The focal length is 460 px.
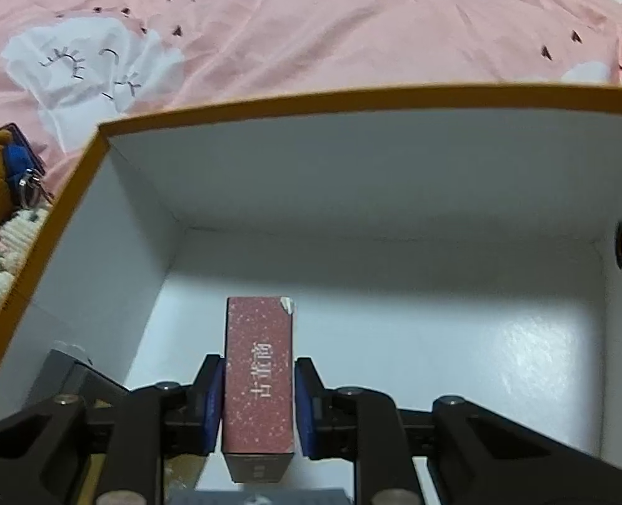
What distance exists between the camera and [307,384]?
0.369 ft

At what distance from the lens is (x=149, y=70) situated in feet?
1.36

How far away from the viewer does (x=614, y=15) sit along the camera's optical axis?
461 millimetres

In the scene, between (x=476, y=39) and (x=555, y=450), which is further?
(x=476, y=39)

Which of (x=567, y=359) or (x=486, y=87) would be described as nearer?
(x=486, y=87)

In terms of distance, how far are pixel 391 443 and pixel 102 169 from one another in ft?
0.83

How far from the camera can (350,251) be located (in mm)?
293

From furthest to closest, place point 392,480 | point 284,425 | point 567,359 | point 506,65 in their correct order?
point 506,65
point 567,359
point 284,425
point 392,480

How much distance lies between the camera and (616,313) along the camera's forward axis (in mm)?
196

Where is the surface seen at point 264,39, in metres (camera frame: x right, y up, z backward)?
(-0.038, 0.189, -0.385)

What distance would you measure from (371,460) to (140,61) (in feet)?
1.49

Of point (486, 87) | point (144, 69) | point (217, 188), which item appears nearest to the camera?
point (486, 87)

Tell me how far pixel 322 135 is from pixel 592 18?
481mm

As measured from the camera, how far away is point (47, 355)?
22.9 cm

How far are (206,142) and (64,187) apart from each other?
3.40 inches

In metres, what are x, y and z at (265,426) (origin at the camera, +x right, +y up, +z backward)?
(-0.011, -0.046, -0.116)

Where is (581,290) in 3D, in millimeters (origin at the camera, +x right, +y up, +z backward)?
(152, -20, -229)

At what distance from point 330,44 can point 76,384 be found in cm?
31.8

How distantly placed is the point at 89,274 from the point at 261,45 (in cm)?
25.0

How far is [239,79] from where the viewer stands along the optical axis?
37.7 centimetres

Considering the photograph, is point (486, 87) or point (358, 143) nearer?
point (486, 87)

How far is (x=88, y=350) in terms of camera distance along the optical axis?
26.0cm

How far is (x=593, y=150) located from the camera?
0.604 ft
